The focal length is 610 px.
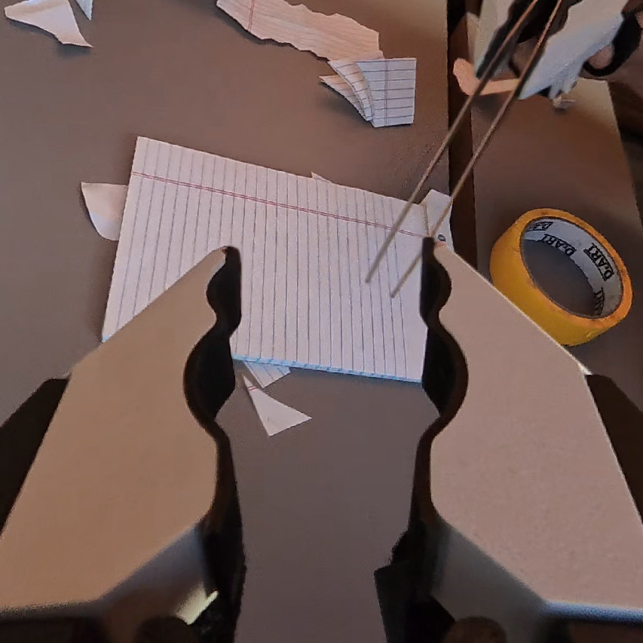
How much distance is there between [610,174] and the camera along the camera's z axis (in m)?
0.51

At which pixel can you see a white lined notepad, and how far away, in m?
(277,269), 0.339 m

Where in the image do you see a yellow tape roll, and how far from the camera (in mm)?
[562,277], 427 mm

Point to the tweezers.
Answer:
[512, 114]

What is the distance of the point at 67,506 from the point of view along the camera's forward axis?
0.245ft

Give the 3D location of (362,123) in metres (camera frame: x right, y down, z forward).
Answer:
(0.030, -0.143, 0.430)

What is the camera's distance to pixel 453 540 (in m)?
0.07

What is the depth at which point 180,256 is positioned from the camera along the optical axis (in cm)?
32.3

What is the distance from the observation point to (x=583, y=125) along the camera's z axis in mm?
532

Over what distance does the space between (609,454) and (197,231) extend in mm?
283

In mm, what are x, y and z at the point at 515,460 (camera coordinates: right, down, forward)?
(25, 18, 79)

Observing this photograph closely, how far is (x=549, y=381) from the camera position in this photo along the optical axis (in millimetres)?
92

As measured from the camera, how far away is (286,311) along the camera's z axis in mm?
328

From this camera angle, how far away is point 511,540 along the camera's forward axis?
0.07m
